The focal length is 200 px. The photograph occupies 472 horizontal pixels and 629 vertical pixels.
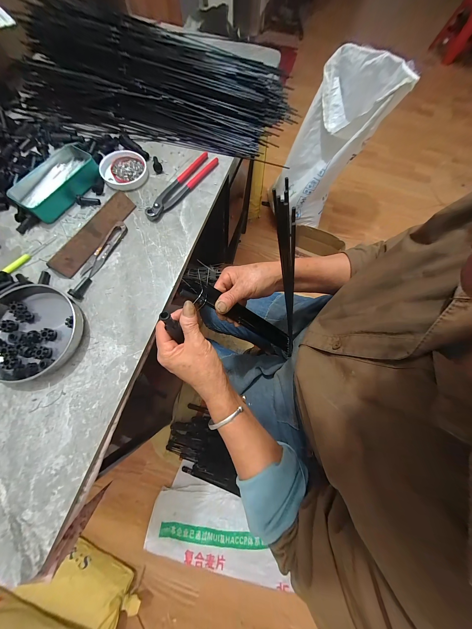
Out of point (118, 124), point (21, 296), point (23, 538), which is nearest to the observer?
point (23, 538)

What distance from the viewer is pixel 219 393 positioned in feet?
0.82

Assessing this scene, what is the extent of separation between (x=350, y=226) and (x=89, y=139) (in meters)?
1.59

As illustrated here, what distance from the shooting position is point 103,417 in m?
0.28

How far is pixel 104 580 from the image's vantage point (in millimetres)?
729

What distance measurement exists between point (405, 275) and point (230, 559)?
1239 mm

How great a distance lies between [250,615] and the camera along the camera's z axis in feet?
2.66

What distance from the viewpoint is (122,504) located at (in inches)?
34.65

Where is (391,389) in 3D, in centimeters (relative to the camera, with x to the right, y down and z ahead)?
(13.7, 6.7, 17.7)

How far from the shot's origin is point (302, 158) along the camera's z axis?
3.344 feet

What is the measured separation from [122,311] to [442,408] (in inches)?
15.21

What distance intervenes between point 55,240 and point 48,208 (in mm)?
57

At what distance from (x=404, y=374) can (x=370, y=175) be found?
2.08m

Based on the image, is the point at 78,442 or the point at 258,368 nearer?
the point at 78,442

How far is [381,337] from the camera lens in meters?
0.21

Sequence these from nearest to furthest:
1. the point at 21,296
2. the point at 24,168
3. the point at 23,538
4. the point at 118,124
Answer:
the point at 23,538, the point at 21,296, the point at 24,168, the point at 118,124

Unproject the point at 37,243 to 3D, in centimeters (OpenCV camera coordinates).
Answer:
(-36.3, -13.0, 36.6)

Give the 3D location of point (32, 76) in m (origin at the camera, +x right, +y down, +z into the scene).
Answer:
(-0.472, -0.551, 0.463)

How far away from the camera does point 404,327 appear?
7.61 inches

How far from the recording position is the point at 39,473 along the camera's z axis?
10.31 inches

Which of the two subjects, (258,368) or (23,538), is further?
(258,368)

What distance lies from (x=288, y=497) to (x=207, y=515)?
93.7cm
